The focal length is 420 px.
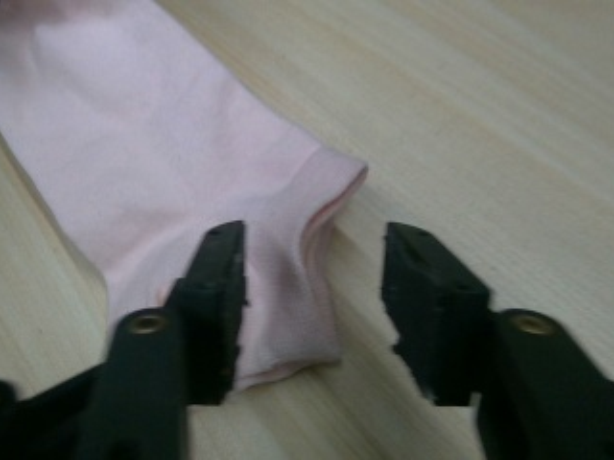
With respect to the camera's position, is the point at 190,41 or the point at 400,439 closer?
the point at 400,439

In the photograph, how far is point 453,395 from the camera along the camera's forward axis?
0.074 m

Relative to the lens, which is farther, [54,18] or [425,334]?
[54,18]

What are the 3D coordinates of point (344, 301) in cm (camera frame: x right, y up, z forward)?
(1.2, -2.3, 13.4)

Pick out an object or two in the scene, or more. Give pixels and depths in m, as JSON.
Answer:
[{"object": "table", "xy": [524, 106], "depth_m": 0.156}]

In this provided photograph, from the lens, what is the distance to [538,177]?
0.477 feet

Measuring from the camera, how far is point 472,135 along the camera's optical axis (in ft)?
0.504

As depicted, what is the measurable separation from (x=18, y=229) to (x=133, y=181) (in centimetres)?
5.2

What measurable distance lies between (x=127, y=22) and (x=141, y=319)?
0.534 feet

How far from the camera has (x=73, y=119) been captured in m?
0.167

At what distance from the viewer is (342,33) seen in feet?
0.577

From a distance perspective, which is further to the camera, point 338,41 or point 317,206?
point 338,41

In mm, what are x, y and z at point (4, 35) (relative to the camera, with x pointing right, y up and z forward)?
(-140, 90, 182)

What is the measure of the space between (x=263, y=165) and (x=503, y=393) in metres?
0.098

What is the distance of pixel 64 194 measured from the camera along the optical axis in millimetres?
153

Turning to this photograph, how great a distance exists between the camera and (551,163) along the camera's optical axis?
147 millimetres

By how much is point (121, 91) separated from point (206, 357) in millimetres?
138

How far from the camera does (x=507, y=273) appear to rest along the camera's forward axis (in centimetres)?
13.4
